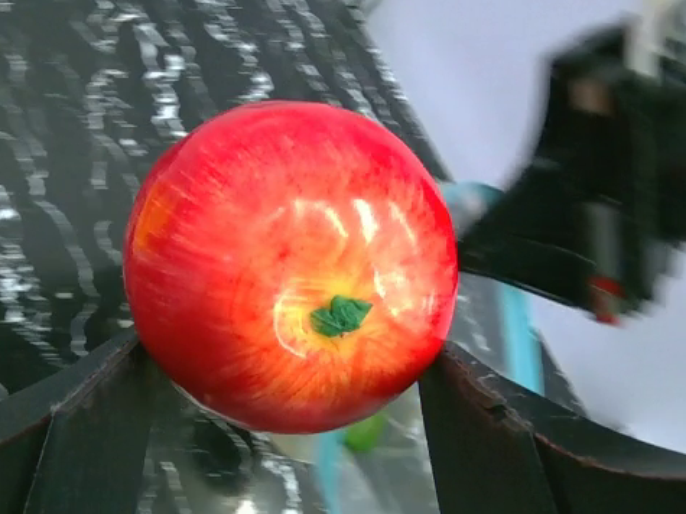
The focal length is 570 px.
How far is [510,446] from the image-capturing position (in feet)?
0.290

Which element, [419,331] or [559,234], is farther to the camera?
[559,234]

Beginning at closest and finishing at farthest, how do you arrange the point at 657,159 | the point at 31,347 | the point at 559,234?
the point at 657,159 < the point at 559,234 < the point at 31,347

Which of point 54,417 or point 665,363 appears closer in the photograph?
point 54,417

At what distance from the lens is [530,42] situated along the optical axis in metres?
0.749

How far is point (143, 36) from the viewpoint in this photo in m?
0.563

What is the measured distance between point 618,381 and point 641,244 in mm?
626

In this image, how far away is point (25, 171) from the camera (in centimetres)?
41.5

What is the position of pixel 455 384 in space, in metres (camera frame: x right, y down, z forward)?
(0.023, 0.027, 0.118)

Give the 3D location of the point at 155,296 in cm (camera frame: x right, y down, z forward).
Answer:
(-3.7, 0.8, 10.8)

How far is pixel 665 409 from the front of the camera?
71.6 cm

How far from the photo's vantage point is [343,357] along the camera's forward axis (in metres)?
0.109

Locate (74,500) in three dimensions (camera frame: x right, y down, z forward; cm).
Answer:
(-4.4, 4.0, 8.8)

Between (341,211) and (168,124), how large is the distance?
1.522 feet

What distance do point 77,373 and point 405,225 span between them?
0.070 m

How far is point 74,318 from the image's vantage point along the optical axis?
0.383 meters

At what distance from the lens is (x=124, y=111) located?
0.501 m

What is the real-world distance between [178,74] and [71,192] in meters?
0.198

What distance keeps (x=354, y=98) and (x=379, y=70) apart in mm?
102

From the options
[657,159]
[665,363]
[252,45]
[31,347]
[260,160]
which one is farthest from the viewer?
[665,363]

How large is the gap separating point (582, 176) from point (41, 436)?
0.194 metres

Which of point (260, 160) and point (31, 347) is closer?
point (260, 160)

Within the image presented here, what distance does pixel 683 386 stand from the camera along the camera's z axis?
0.697m
